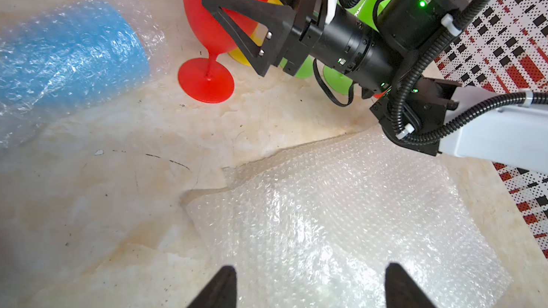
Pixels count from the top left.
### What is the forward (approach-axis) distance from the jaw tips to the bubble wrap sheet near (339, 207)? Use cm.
About 21.0 cm.

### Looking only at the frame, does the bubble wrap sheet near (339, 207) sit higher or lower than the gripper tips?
In the frame, the bubble wrap sheet near (339, 207) appears higher than the gripper tips.

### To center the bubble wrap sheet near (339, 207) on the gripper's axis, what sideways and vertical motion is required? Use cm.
To line the gripper up with the bubble wrap sheet near (339, 207) in its own frame, it should move 4.2 cm to the right and 15.5 cm down.

